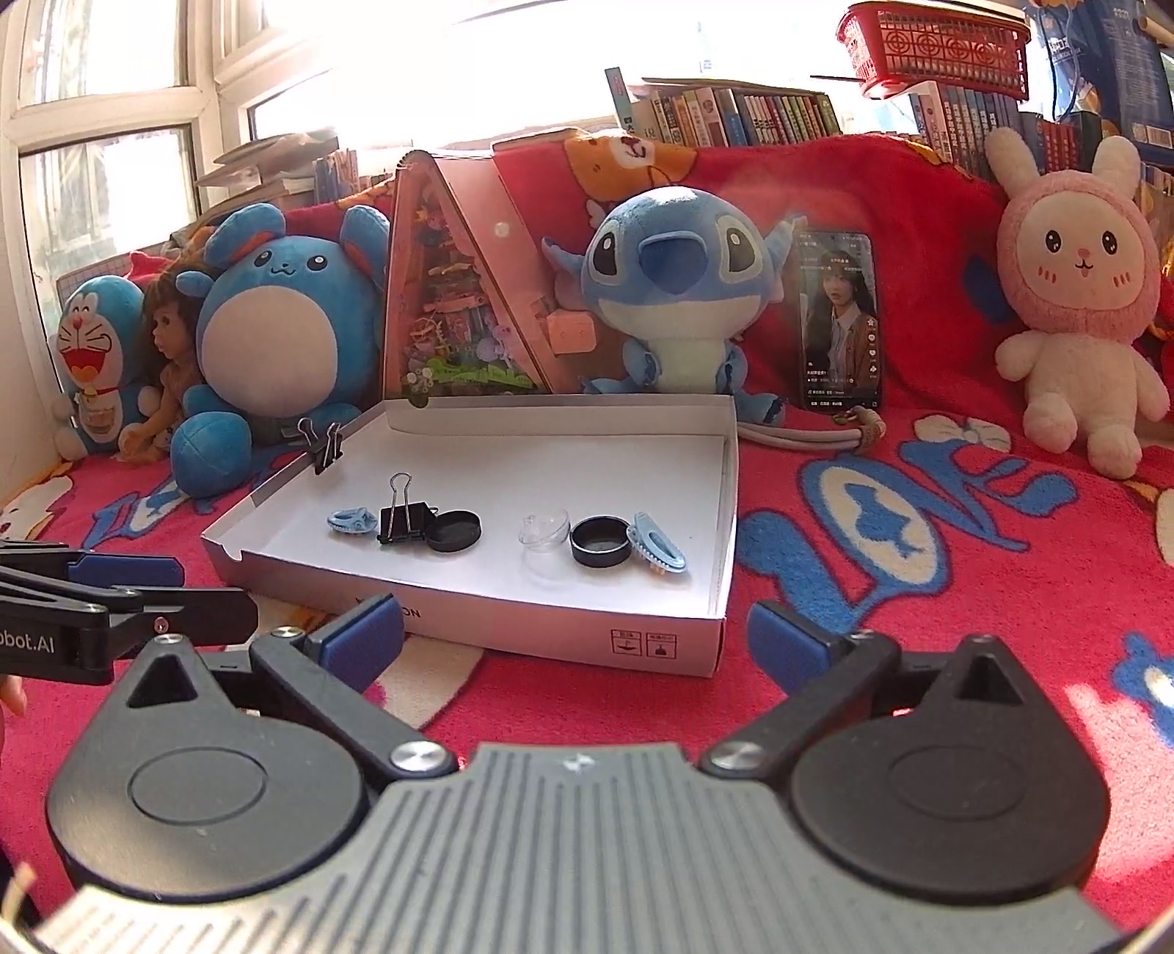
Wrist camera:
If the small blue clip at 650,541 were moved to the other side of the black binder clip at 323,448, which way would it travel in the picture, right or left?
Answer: left
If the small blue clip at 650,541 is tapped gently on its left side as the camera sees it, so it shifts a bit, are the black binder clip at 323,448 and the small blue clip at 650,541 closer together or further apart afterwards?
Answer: further apart
